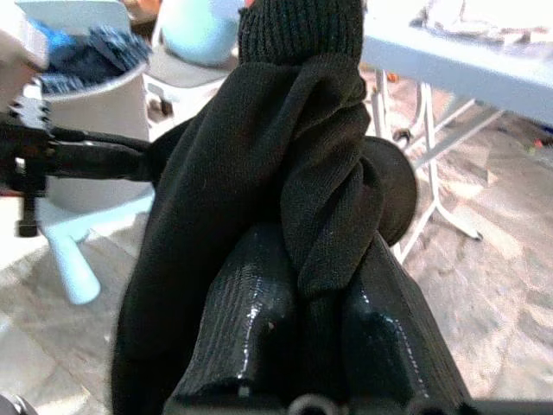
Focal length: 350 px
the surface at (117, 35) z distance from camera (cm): 70.1
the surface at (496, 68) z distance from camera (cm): 44.0
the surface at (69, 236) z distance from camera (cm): 82.8
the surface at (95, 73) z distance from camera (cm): 65.7
